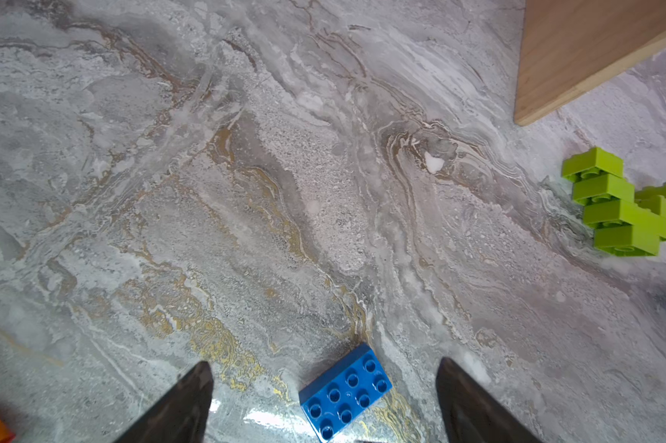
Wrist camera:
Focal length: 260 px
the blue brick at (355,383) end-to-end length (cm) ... 6.2
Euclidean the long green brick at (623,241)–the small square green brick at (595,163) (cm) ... 7.6
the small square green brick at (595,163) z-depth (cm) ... 24.9
